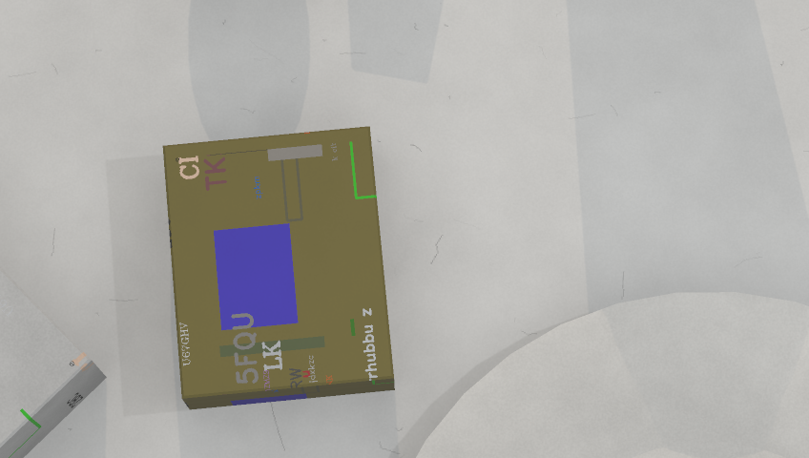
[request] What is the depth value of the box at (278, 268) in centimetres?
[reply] 76.2 cm.
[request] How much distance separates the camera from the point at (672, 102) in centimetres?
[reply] 80.4 cm.
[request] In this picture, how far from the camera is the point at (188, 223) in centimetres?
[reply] 76.5 cm.
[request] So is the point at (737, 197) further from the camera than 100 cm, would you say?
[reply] No.
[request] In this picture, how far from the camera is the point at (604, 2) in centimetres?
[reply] 81.2 cm.
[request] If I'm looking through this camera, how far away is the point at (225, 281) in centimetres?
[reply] 76.1 cm.
